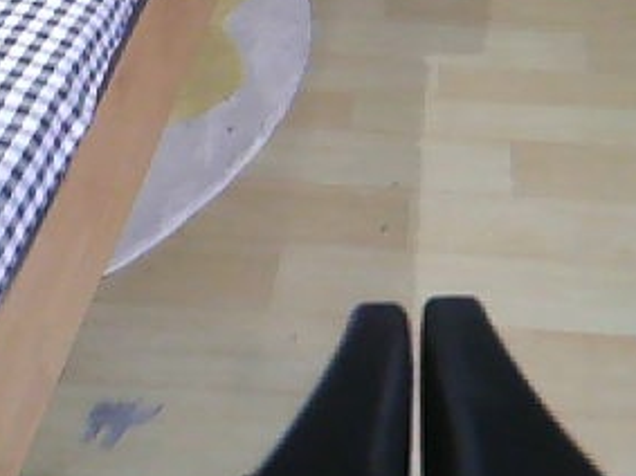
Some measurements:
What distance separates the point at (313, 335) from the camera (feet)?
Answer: ~4.5 feet
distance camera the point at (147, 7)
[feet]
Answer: ~3.9 feet
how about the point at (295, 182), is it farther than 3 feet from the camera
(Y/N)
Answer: Y
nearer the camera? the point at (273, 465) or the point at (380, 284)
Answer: the point at (273, 465)
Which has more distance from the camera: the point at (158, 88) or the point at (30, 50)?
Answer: the point at (158, 88)
